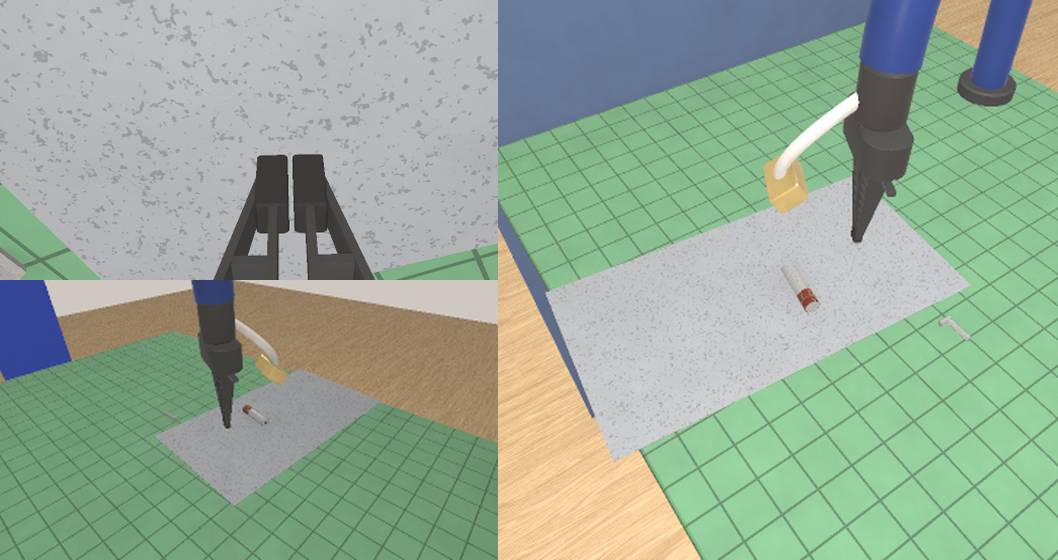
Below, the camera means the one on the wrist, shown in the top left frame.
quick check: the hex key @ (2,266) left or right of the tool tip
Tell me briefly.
Easy: left.
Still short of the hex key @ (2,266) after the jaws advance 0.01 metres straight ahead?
yes
